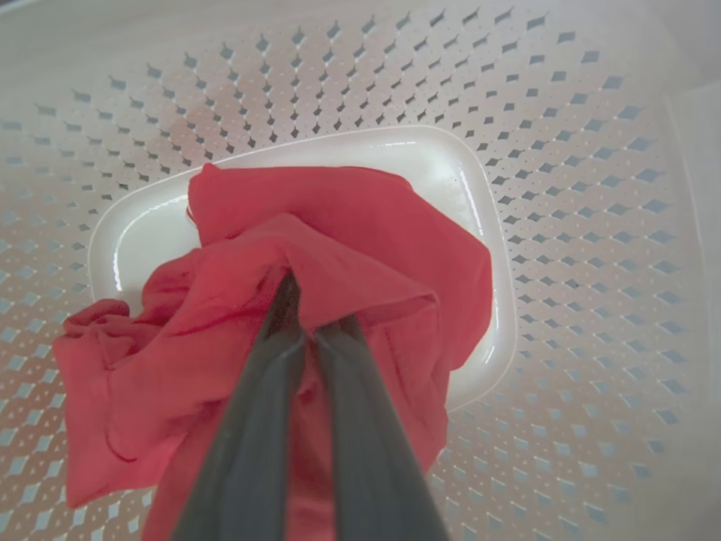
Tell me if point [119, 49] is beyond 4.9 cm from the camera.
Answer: yes
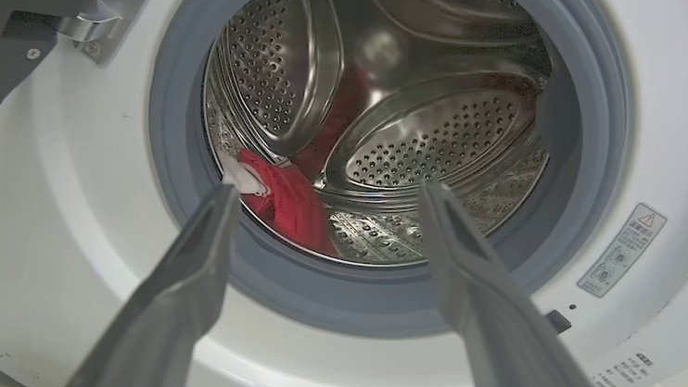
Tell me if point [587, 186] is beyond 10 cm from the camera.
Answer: yes
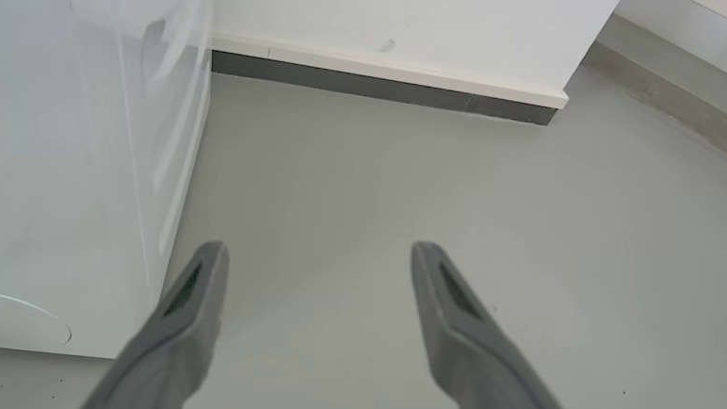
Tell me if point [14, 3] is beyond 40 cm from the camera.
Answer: no
